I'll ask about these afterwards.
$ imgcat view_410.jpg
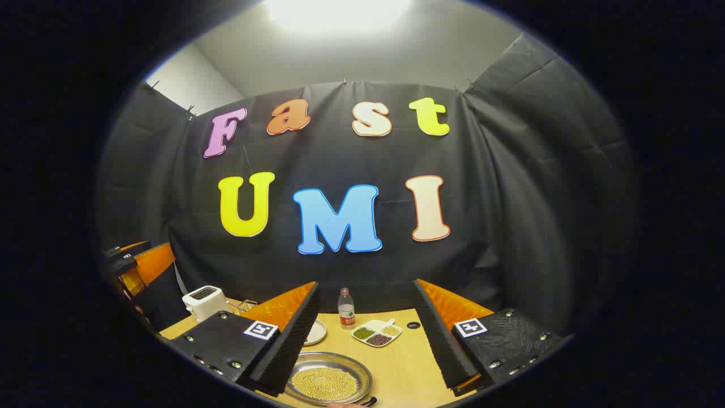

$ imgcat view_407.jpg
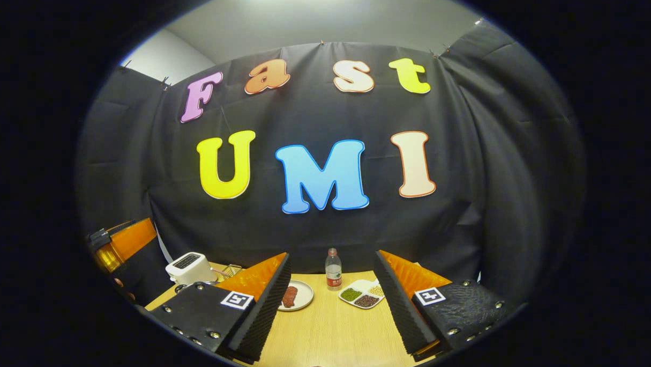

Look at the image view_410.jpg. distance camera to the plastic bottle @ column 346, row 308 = 23.3 in
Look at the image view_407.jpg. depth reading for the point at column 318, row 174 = 26.7 in
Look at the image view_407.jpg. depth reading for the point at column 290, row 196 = 27.4 in
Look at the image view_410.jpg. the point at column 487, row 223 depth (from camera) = 26.8 in
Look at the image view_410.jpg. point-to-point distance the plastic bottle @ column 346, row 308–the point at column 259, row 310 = 24.5 in
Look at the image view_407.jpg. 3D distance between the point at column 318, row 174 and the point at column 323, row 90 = 16.2 in
